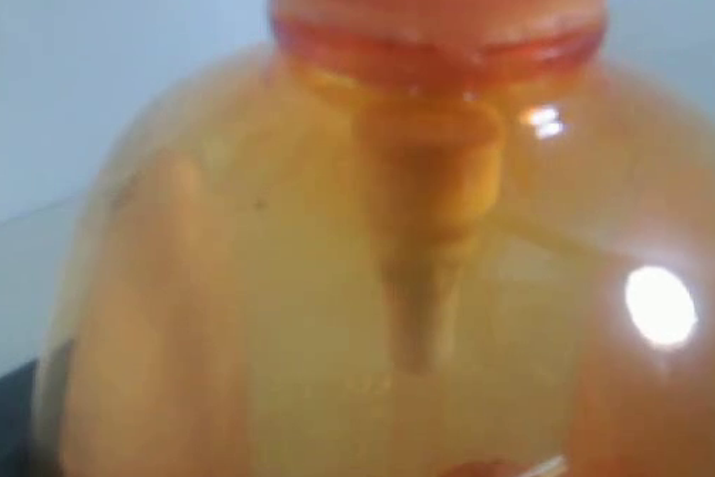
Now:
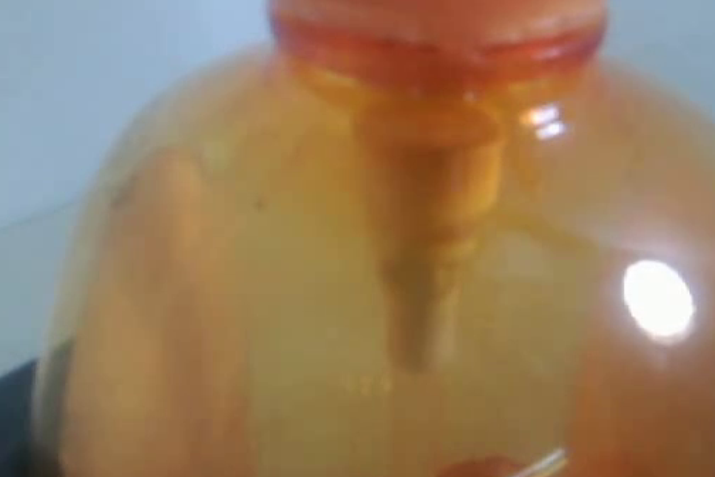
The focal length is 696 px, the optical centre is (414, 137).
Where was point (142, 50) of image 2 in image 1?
[165, 42]
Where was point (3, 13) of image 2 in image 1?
[28, 3]
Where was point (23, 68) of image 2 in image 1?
[46, 58]
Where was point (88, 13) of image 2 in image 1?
[112, 4]
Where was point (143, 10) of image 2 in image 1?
[167, 3]
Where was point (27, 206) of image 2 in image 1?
[47, 196]
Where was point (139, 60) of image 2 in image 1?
[162, 52]
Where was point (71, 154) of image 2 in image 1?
[92, 144]
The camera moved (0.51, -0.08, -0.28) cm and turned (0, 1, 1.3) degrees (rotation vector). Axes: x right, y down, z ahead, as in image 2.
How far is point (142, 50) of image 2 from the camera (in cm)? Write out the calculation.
Match in image 1: (165, 42)
Lens distortion: small
Corrected for the turn = (165, 42) rotated by (0, -1, -1.3) degrees = (149, 47)
Disparity in x = 149 - 142 = 7 px, too small to triangulate
Estimated depth ~ 47.7 cm
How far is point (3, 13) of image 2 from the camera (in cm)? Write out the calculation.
Match in image 1: (28, 3)
Lens distortion: small
Corrected for the turn = (28, 3) rotated by (0, -1, -1.3) degrees = (9, 11)
Disparity in x = 9 - 3 = 6 px, too small to triangulate
Estimated depth ~ 45.1 cm
